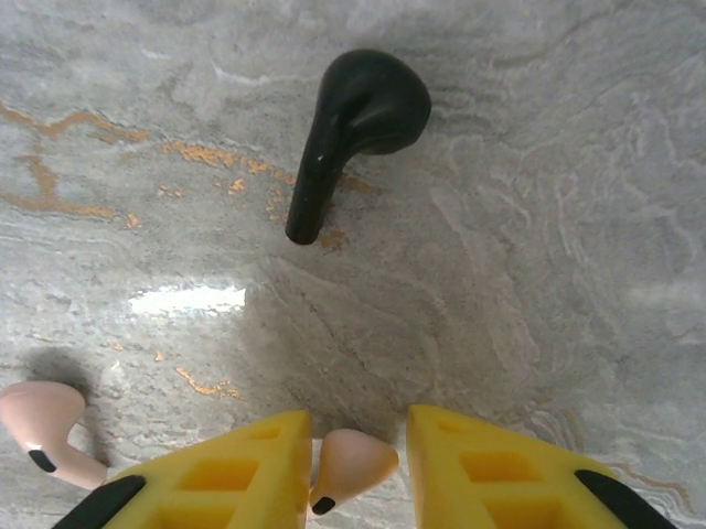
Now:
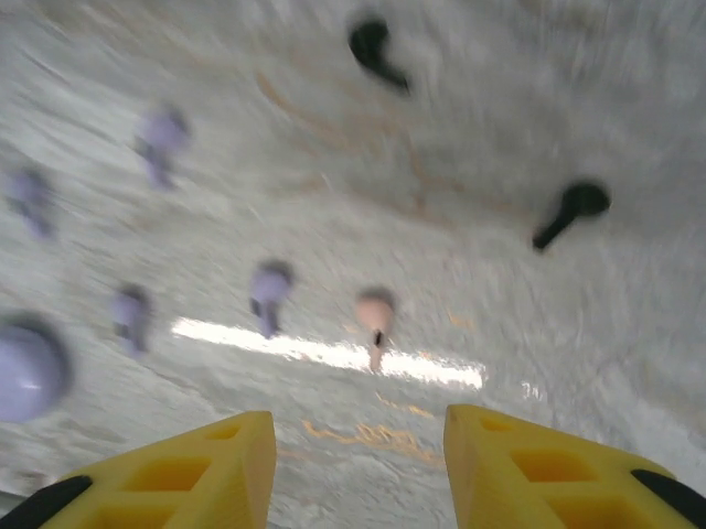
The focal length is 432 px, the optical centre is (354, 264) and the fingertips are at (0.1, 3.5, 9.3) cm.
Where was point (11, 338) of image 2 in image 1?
out of view
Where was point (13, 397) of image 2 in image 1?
out of view
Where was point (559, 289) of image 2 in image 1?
[381, 309]
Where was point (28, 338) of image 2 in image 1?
out of view
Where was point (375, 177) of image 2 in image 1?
out of view
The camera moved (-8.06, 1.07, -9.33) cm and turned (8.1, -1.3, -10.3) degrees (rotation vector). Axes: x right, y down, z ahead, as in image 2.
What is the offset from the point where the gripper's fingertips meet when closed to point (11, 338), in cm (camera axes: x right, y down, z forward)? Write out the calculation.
Same point in image 1: out of view, so can't triangulate
Depth by eye ≈ 21.0 cm
Right of the camera ≈ -16.9 cm
Down from the camera ≈ 3.6 cm
Offset = (right, down, depth) − fingertips = (-16.9, 3.6, 21.0) − (0.1, 3.5, 9.3) = (-17.0, 0.1, 11.7) cm
Between the fingers? no
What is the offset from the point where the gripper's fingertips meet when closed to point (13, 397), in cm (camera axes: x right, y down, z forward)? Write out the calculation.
Same point in image 1: out of view, so can't triangulate
Depth by eye ≈ 21.9 cm
Right of the camera ≈ -17.5 cm
Down from the camera ≈ 6.8 cm
Offset = (right, down, depth) − fingertips = (-17.5, 6.8, 21.9) − (0.1, 3.5, 9.3) = (-17.6, 3.3, 12.6) cm
Between the fingers? no
